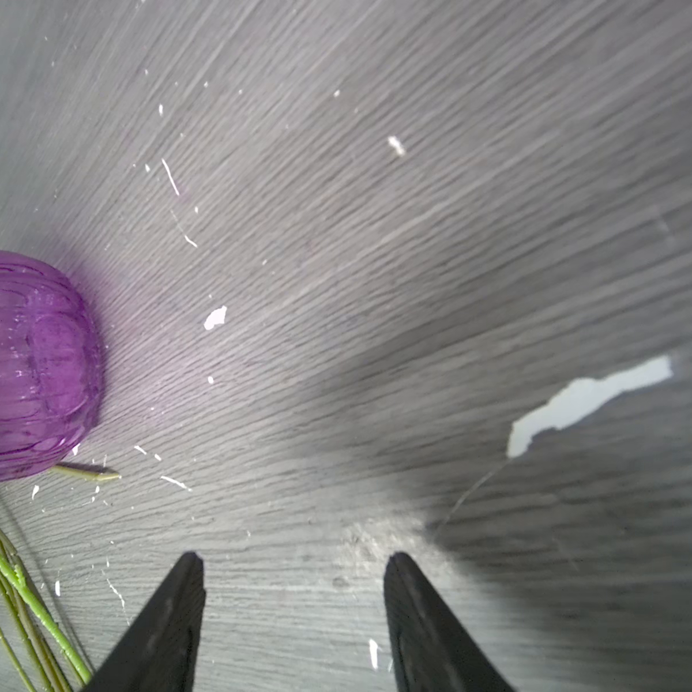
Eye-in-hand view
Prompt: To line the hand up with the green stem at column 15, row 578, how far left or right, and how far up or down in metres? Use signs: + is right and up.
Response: -0.187, -0.158

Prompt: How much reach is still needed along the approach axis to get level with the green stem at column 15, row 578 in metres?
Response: 0.108

